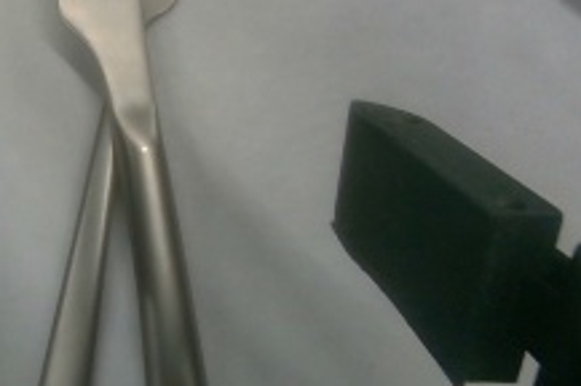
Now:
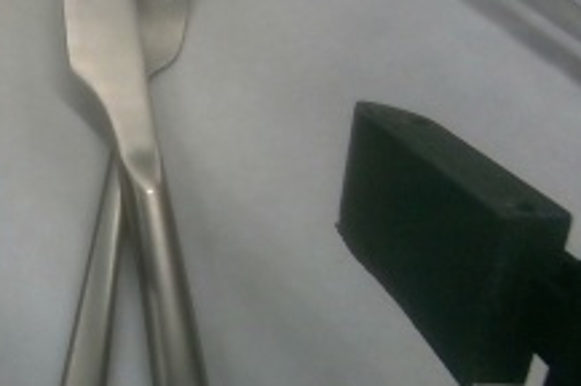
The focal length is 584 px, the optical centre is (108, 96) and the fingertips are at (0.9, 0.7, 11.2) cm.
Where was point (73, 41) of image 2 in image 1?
out of view
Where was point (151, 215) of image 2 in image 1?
[145, 176]
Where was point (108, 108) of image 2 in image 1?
[100, 58]
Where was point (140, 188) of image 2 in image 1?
[134, 147]
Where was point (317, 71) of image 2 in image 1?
[325, 21]
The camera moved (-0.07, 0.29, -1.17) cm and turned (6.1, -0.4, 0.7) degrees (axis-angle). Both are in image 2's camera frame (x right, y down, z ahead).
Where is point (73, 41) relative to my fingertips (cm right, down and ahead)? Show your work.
In image 1: out of view, so can't triangulate
Depth by eye ≈ 15.6 cm
Right of the camera = (x − centre x) × depth / focal length = (73 − 108) × 15.6 / 584 = -0.9 cm
Down from the camera = (y − centre y) × depth / focal length = (41 − 96) × 15.6 / 584 = -1.5 cm
From the fingertips = (right, down, depth) − fingertips = (-0.9, -1.5, 15.6) − (0.9, 0.7, 11.2) = (-1.8, -2.2, 4.4) cm
Between the fingers? no
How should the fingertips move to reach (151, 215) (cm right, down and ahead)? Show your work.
In image 1: (145, 176)
Lens distortion: small
With the camera's turn undone = (145, 176) rotated by (-6.1, 0.4, -0.7) degrees = (151, 240)
Disparity in y = 240 − 215 = 25 px
Pixels from centre = 240 − 96 = 144 px
Depth = (focal length × move down − pixels from centre × move ahead) / disparity = (584 × 0.29 − 144 × (-1.17)) / 25 = (169.36 − (-168.48)) / 25 = 337.84 / 25 = 13.5 cm
Right of the camera = (x − centre x) × depth / focal length = (151 − 108) × 13.5 / 584 = 1.0 cm
Down from the camera = (y − centre y) × depth / focal length = (215 − 96) × 13.5 / 584 = 2.8 cm
From the fingertips = (right, down, depth) − fingertips = (1.0, 2.8, 13.5) − (0.9, 0.7, 11.2) = (0.1, 2.1, 2.3) cm
Between the fingers? no
